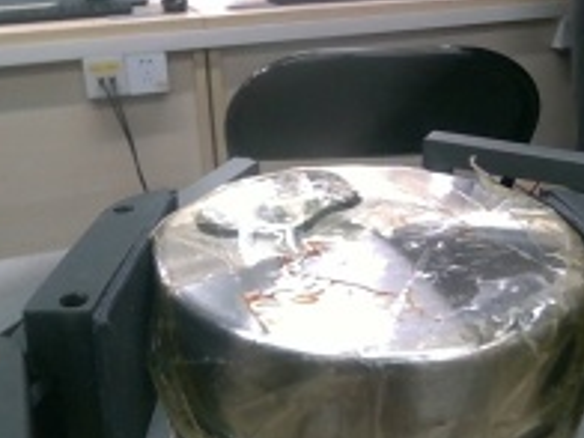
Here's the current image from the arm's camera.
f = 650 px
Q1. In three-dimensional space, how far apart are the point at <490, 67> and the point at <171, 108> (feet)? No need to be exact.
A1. 3

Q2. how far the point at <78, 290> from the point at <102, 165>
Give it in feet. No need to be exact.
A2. 5

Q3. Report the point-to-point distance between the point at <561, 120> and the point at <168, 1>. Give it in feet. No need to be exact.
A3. 4

